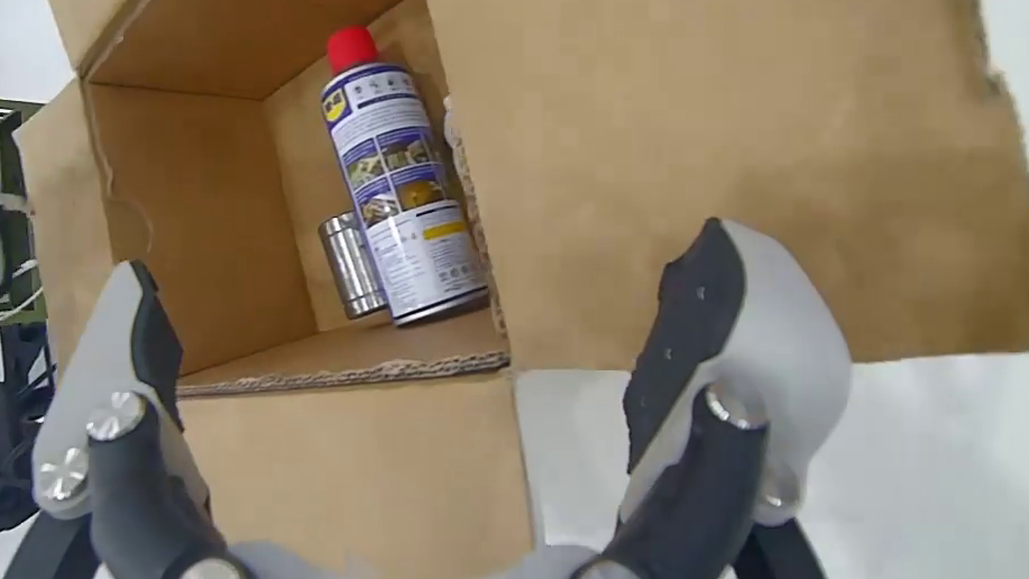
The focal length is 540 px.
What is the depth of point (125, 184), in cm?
38.6
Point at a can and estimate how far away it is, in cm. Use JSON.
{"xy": [410, 214], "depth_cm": 31.6}
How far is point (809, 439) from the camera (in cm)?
7.4
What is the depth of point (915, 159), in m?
0.116
